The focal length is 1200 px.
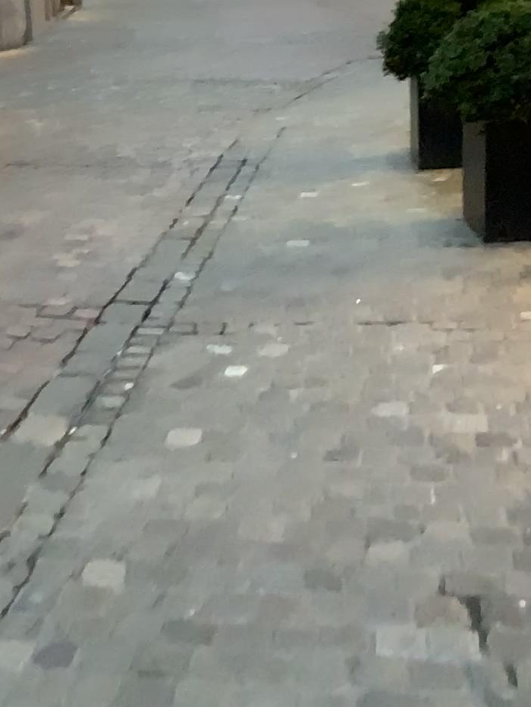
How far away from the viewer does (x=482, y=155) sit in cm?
501

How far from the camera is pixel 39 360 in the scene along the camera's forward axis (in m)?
3.82

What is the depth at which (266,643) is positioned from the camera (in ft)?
7.65

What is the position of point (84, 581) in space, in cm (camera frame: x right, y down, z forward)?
(-38, 47, 255)

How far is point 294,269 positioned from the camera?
477 centimetres

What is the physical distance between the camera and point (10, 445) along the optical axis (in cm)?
320

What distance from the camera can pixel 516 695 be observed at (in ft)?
7.10

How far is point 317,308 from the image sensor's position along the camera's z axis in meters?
4.28

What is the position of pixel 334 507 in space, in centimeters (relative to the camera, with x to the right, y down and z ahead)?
(15, 35, 284)

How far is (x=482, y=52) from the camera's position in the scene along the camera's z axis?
4930 millimetres

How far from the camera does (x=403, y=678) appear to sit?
7.28 feet

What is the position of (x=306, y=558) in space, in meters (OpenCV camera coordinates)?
(0.08, 0.43, 2.62)
